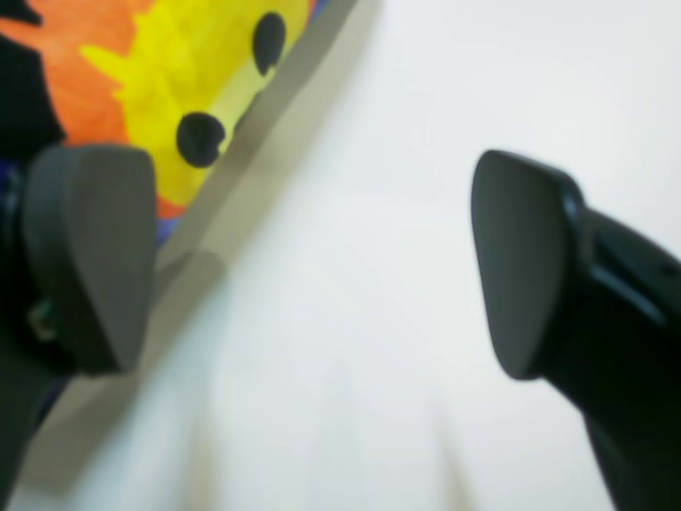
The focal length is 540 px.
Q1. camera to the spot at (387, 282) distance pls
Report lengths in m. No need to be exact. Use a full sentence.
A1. The distance between the lens and the spot at (387, 282) is 0.19 m.

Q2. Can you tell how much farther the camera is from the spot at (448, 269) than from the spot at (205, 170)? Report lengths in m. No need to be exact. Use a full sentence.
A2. The depth of the spot at (448, 269) minus the depth of the spot at (205, 170) comes out to 0.05 m.

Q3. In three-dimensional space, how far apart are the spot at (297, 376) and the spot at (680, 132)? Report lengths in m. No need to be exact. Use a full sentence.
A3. The segment joining the spot at (297, 376) and the spot at (680, 132) has a length of 0.17 m.

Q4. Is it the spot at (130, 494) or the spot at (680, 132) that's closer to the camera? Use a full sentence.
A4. For the spot at (130, 494) versus the spot at (680, 132), closer to the camera is the spot at (130, 494).

